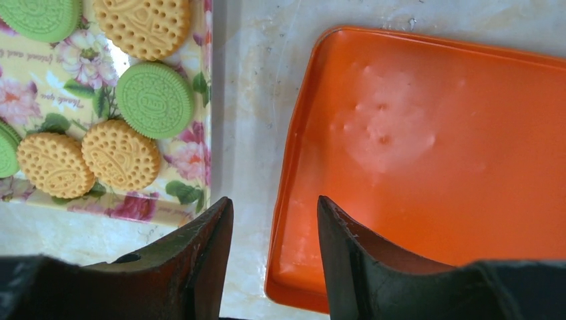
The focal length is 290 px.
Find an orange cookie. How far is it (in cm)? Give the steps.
Position in the image: (53, 167)
Edge pixels: (40, 133), (69, 197)
Size in pixels = sqrt((69 - 40)**2 + (197 - 133)**2) = 70 px
True size ~ 4.6 cm
Distance = focal length * true size / size in pixels = 290 * 4.6 / 70 = 19.1 cm
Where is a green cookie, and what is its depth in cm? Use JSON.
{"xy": [154, 91], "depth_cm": 16.2}
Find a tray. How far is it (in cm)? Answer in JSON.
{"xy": [59, 76], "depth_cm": 17.0}
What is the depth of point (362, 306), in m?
0.067
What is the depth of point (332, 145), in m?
0.177
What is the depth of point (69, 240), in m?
0.238
